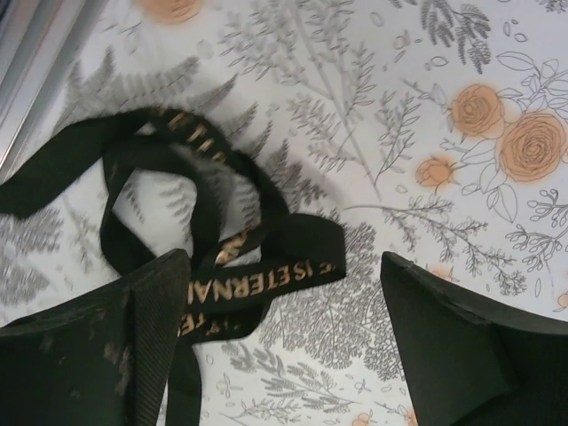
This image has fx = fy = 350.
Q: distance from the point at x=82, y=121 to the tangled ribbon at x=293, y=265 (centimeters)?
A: 14.1cm.
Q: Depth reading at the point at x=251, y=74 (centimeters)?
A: 18.6cm.
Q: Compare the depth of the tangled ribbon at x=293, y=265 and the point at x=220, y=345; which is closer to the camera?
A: The tangled ribbon at x=293, y=265.
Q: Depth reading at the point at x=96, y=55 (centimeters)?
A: 18.4cm.
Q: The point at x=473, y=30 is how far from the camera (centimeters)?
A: 17.9cm.
